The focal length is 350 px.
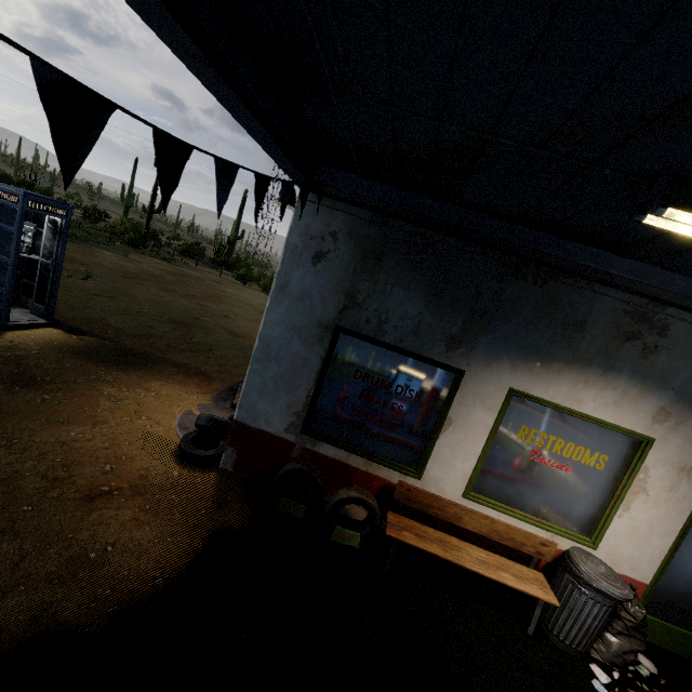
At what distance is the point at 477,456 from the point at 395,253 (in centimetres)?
279

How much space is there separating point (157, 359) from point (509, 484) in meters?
7.52

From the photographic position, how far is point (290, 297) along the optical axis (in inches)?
180

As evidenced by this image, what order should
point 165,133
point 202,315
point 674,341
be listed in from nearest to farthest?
point 165,133
point 674,341
point 202,315

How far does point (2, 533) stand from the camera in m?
3.14

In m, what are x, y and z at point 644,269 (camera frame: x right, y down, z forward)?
(3.19, -0.81, 3.70)

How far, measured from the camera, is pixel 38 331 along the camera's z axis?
7.36 meters

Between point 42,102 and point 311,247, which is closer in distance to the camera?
point 42,102

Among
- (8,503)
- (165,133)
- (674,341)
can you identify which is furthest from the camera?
(674,341)

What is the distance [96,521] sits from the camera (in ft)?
11.6

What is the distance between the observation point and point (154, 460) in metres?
4.74

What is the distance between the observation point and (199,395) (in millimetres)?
6996

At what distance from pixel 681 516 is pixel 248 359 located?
9382 mm

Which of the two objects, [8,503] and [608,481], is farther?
[608,481]

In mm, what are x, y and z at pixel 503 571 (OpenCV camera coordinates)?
(1881, 2695, 4137)

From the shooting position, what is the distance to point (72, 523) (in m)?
3.44

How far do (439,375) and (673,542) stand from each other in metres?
3.44

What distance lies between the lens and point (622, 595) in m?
3.69

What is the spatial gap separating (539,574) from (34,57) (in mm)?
5975

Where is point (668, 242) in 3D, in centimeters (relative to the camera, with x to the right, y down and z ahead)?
(277, -89, 297)

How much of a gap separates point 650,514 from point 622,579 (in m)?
0.85

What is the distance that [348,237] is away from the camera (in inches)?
171

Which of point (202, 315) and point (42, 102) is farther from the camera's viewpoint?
point (202, 315)
